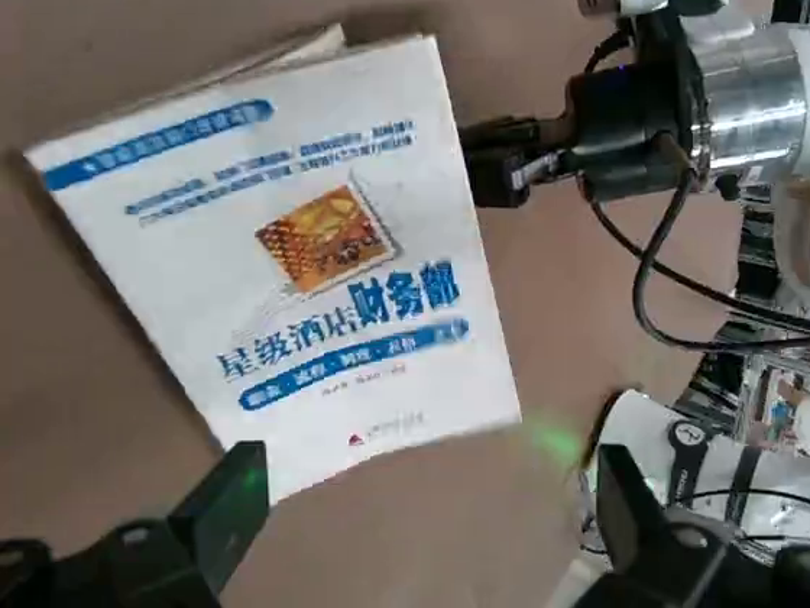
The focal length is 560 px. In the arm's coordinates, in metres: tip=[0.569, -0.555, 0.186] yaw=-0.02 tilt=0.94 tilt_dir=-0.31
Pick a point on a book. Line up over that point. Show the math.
Book: pixel (275, 213)
Going straight down, the gripper lands at: (164, 305)
Gap right in the image: about 0.043 m
Gap up in the image: about 0.038 m
Image right, in the arm's axes = (cos(yaw), sin(yaw)) = (cos(-0.02), sin(-0.02)) = (1.000, -0.020)
Image up, in the arm's axes = (-sin(yaw), cos(yaw)) = (0.020, 1.000)
Move = gap right * image right + gap up * image up = 0.043 * (1.000, -0.020) + 0.038 * (0.020, 1.000) = (0.044, 0.037) m
New position = tip + move = (0.569, -0.555) + (0.044, 0.037) = (0.613, -0.518) m
Length of the move = sqrt(0.044^2 + 0.037^2) = 0.057 m
Lined up before moving (within 0.02 m)? 0.057 >= 0.02, so no
